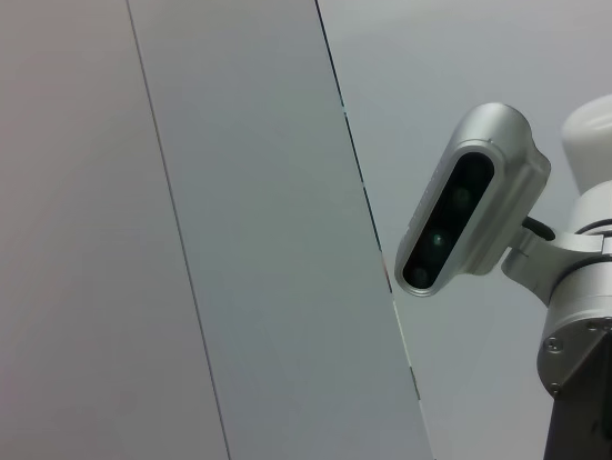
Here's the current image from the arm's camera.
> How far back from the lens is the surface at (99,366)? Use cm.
45.2 cm.
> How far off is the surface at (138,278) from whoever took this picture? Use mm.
502 mm.
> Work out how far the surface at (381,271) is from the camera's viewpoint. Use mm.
880 mm.
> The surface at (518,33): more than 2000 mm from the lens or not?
No.
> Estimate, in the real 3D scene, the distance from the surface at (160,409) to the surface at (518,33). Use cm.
57.5 cm.
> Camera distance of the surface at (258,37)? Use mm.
751 mm.
